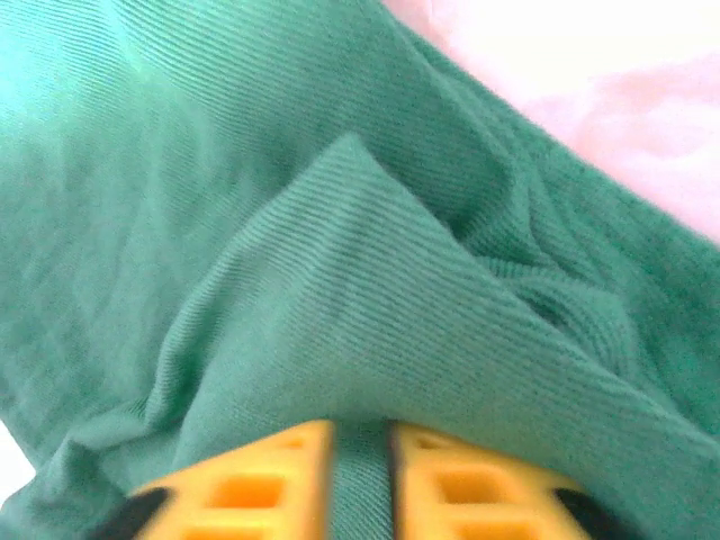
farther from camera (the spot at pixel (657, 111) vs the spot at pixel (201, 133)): The spot at pixel (201, 133).
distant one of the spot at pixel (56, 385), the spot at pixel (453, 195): The spot at pixel (56, 385).
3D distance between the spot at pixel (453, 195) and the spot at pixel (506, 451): 5.3 cm.
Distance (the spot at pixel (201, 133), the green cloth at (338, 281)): 6.8 cm.
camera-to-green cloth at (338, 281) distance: 8.3 cm.
